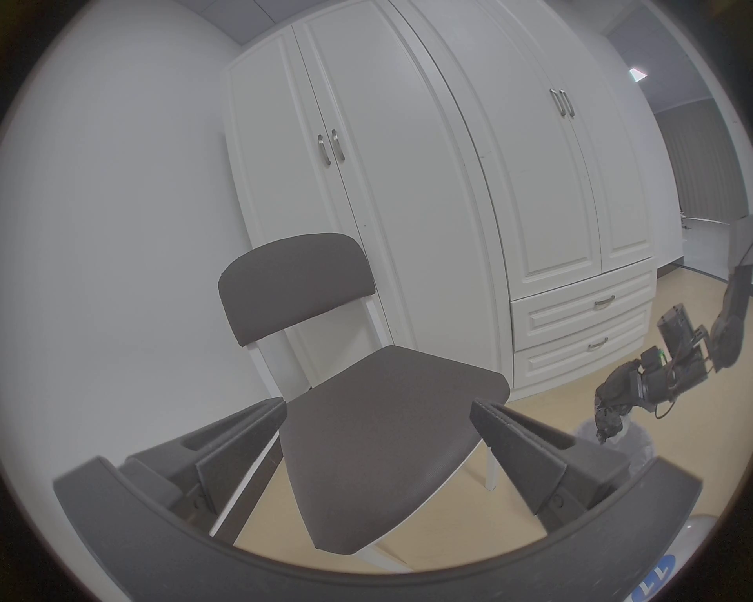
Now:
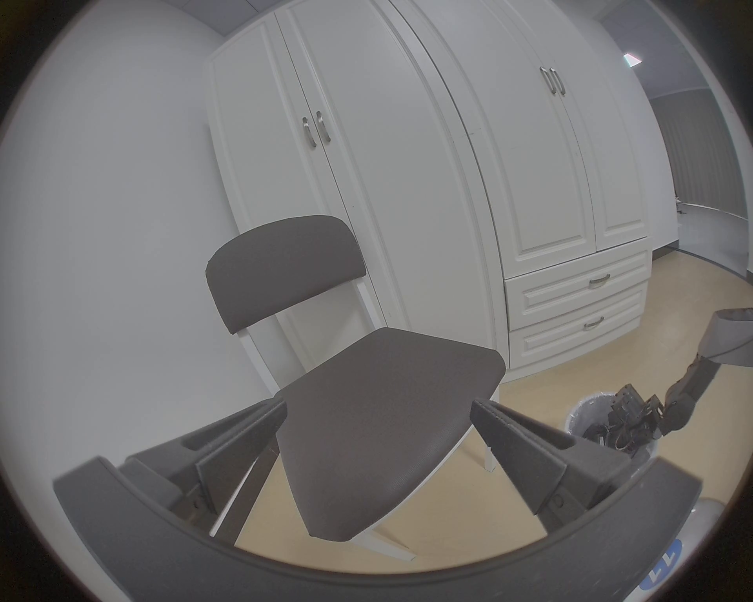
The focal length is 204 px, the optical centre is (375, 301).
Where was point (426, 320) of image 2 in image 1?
[432, 338]
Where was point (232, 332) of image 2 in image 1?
[242, 344]
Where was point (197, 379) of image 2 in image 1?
[202, 386]
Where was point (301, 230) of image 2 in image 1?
[313, 247]
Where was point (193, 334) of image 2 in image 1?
[200, 341]
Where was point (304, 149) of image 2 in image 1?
[318, 166]
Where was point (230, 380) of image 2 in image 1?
[235, 389]
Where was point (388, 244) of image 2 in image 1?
[398, 264]
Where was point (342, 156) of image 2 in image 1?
[356, 176]
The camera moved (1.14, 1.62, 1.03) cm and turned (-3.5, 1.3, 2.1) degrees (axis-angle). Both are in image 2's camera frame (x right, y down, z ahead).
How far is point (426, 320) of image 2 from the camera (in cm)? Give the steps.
Match in image 1: (432, 338)
Lens distortion: small
With the camera's turn undone = (432, 338) rotated by (3.5, -1.3, -2.1) degrees = (428, 323)
Disparity in y = 323 − 320 = 3 px, too small to triangulate
Estimated depth ≈ 65.2 cm
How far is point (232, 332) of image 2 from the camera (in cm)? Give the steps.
Match in image 1: (242, 344)
Lens distortion: too large to triangulate
Estimated depth ≈ 39.4 cm
